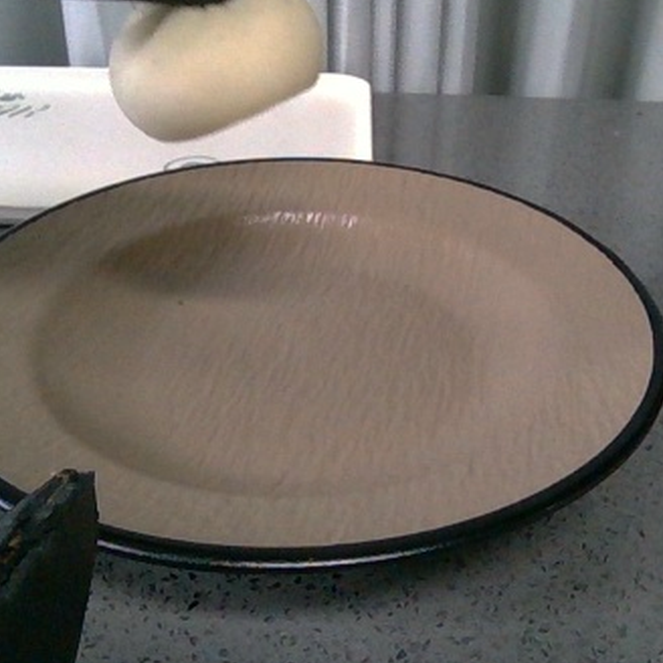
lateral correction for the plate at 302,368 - Left.
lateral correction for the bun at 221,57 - Left.
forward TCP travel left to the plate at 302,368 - 14.6 cm.
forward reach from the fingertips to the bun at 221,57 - 15.8 cm.
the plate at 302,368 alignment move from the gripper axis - Left: 2.1 cm and down: 7.9 cm.
